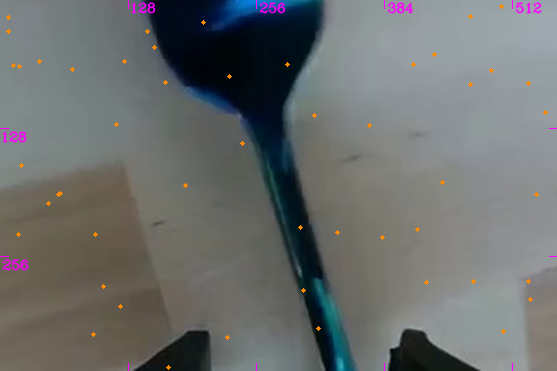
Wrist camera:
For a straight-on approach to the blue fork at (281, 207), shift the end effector 0.1 inches to the left and 1.1 inches up.
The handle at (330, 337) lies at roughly 4.4 inches from the camera.
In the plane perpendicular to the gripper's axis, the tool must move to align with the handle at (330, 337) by 0.3 inches to the right and 0.1 inches up.
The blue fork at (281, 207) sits 4.1 inches from the camera.
